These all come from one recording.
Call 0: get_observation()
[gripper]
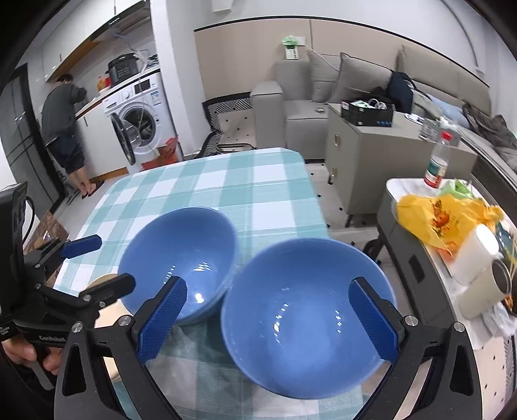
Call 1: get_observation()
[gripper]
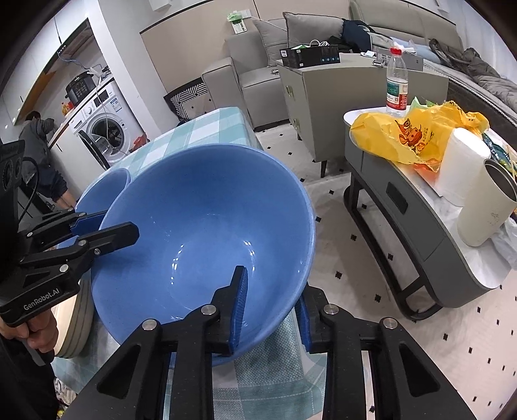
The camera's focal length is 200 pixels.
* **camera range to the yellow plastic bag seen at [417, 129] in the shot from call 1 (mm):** 332
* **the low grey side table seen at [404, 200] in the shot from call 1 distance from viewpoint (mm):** 353
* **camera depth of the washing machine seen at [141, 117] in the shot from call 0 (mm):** 1157
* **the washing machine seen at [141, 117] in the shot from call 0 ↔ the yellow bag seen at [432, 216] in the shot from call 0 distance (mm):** 1784
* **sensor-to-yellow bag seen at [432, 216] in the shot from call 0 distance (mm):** 303
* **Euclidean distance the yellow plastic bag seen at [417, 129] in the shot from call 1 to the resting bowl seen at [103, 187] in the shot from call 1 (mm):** 647
